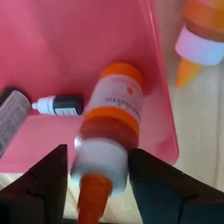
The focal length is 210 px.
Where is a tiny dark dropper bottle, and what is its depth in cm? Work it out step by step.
Position in the image: (61, 104)
Opposite edges: (57, 95), (57, 115)
Span in the image = 115 - 95 = 20 px
Physical span ≈ 1.8 cm
Distance = focal length · physical span / span in the image = 210 · 1.8 / 20 = 18.9 cm
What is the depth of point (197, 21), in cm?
10.6
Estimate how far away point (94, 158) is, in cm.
9.2
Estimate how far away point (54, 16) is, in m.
0.15
